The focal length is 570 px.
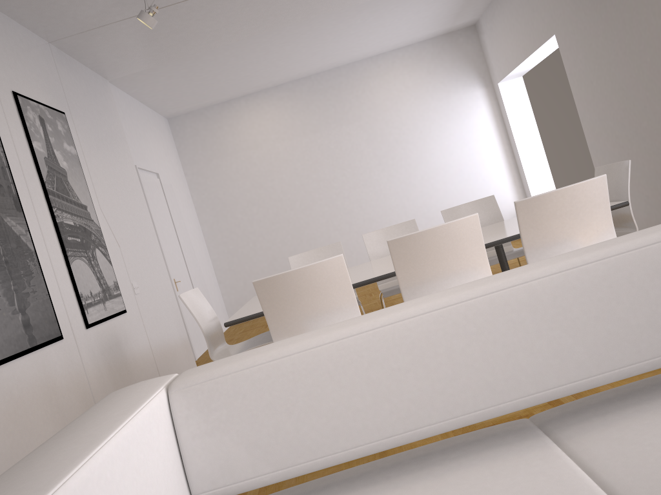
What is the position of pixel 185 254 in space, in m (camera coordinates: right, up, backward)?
(-2.00, -0.27, -7.89)

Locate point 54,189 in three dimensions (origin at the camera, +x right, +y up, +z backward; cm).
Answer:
(-204, 34, -423)

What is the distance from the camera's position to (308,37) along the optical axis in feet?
24.3

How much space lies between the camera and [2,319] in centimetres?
315

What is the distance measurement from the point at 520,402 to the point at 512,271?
29 centimetres

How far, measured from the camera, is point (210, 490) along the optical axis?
1.18 m

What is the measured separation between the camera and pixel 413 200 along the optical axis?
30.4 ft

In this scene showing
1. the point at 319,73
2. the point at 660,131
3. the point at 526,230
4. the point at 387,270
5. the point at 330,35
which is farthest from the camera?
the point at 319,73

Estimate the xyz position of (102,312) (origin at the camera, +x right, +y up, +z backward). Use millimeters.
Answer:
(-1750, -596, -4401)

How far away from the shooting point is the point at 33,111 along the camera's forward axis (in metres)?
4.27

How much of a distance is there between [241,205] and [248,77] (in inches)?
80.8

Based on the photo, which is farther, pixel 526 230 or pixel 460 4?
pixel 460 4

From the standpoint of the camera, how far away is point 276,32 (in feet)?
22.6

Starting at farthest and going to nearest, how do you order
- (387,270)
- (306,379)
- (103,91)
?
(103,91) → (387,270) → (306,379)

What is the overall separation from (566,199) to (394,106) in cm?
669

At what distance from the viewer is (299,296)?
287cm

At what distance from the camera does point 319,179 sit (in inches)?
364

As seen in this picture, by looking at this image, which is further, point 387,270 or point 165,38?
point 165,38

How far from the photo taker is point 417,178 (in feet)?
30.3

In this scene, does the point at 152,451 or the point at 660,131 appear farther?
the point at 660,131

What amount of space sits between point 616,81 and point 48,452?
6088mm

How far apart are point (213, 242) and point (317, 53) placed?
11.2 ft

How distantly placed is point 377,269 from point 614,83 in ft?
12.1
